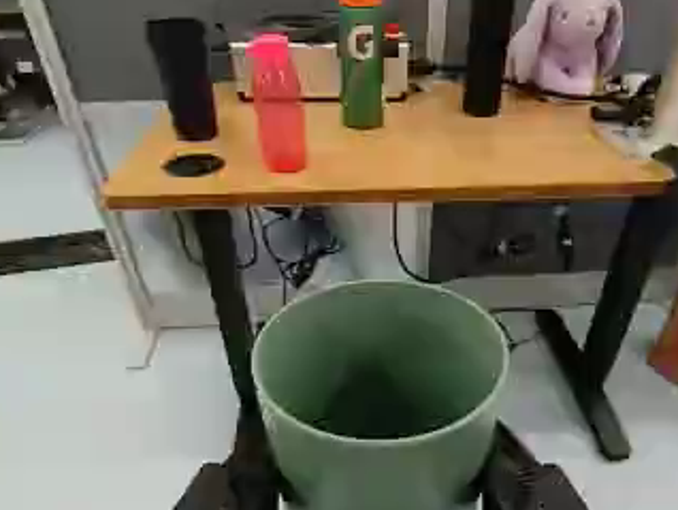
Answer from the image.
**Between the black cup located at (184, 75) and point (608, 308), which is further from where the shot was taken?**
Point (608, 308)

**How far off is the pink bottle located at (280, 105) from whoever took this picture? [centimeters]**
75.9 cm

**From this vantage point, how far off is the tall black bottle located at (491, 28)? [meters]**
0.950 m

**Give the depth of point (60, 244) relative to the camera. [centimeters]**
215.3 cm

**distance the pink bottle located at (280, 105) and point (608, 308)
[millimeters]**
818 mm

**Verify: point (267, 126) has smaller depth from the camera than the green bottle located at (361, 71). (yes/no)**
Yes

